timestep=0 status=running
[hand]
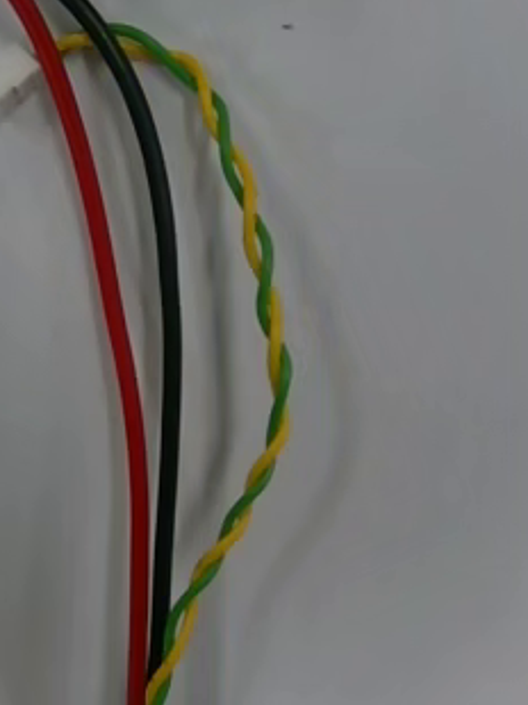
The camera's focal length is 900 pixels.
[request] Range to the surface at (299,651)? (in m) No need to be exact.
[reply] 0.10 m
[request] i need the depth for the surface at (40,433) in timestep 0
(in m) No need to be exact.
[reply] 0.09 m
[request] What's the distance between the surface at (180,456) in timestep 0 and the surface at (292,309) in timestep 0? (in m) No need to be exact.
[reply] 0.02 m
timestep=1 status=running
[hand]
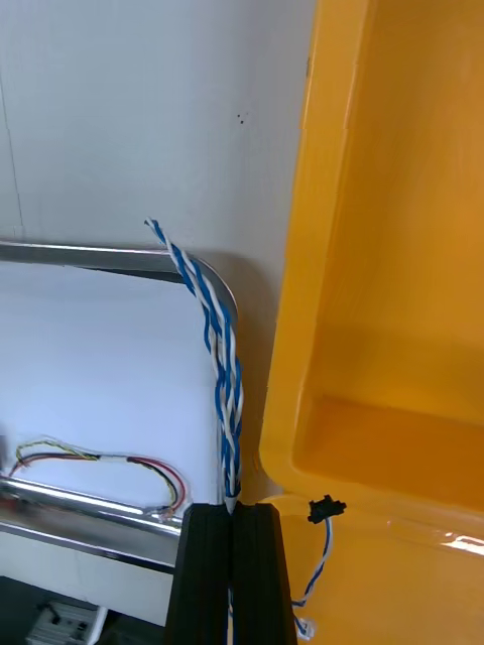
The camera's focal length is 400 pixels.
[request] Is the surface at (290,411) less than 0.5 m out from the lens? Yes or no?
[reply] yes
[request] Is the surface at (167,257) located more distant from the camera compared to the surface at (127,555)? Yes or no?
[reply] no
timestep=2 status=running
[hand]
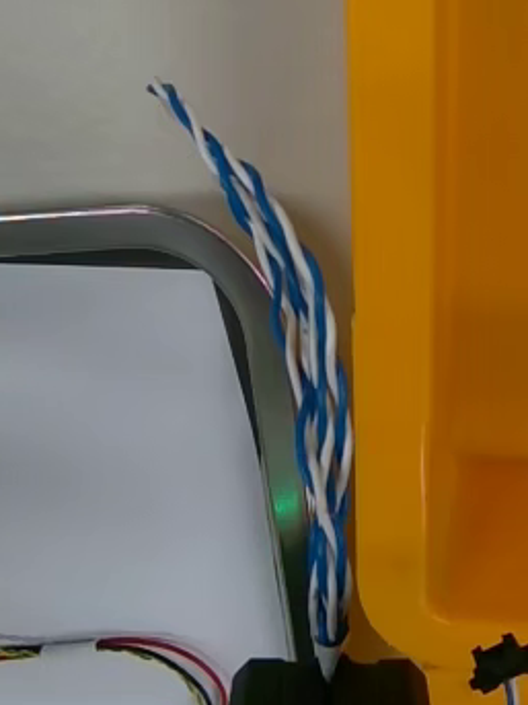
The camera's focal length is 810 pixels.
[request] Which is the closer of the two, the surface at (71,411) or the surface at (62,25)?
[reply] the surface at (62,25)
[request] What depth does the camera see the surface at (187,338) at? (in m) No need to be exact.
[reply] 0.25 m
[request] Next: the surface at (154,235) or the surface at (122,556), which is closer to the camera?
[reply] the surface at (154,235)
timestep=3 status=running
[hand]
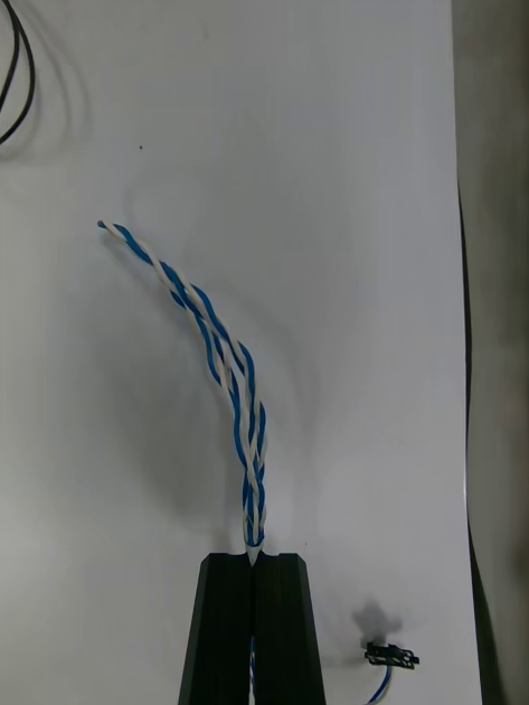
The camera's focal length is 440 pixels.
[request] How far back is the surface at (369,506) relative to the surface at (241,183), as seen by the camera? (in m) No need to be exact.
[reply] 0.03 m
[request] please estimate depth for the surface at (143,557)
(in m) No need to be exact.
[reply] 0.12 m
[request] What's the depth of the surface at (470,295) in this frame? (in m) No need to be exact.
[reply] 0.11 m
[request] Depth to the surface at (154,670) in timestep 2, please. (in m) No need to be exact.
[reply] 0.32 m
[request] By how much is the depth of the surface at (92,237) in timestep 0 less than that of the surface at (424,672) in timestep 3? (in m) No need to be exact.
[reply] 0.05 m
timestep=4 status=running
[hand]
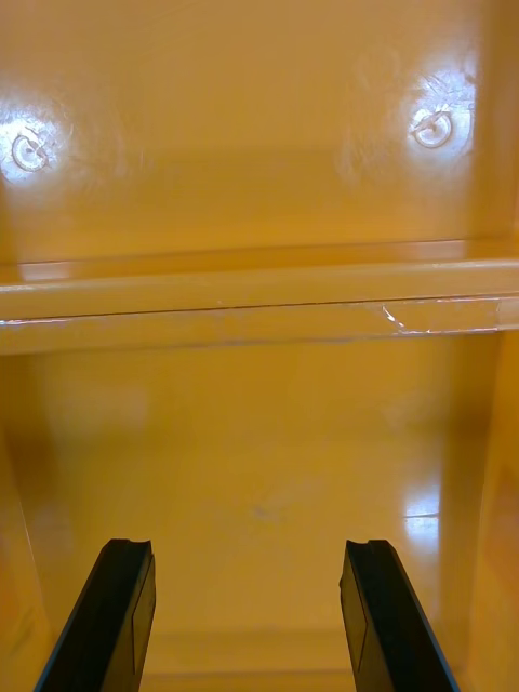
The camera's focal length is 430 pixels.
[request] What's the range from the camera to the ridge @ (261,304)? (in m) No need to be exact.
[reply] 0.18 m
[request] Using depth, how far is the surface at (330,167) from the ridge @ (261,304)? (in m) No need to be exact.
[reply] 0.10 m
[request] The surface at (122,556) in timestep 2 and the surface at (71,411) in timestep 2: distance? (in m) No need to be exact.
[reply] 0.06 m
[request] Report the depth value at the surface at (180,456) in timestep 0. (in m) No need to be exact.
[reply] 0.10 m
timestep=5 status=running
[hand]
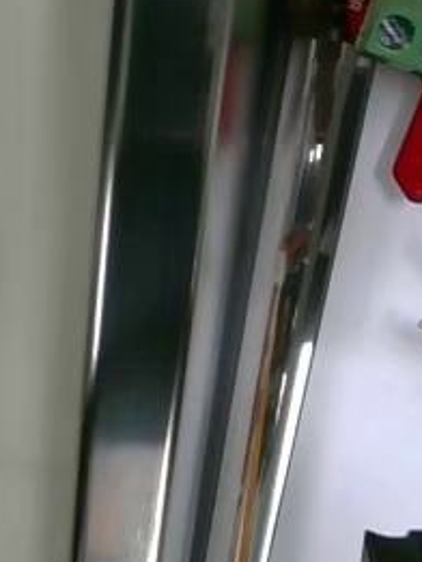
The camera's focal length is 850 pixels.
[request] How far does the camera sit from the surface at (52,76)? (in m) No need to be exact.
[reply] 0.11 m
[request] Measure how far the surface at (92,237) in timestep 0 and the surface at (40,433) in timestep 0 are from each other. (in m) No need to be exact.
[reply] 0.02 m
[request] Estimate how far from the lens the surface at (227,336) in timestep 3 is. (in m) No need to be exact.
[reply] 0.10 m
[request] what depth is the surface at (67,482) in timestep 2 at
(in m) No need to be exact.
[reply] 0.29 m
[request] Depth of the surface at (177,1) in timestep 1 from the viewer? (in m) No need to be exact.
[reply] 0.19 m
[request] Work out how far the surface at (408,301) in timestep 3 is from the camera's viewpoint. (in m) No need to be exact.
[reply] 0.10 m
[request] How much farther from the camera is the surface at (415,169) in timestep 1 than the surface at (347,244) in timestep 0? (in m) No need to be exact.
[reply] 0.10 m
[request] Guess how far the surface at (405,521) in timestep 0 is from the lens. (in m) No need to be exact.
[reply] 0.10 m
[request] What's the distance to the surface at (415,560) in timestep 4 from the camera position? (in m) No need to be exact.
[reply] 0.29 m
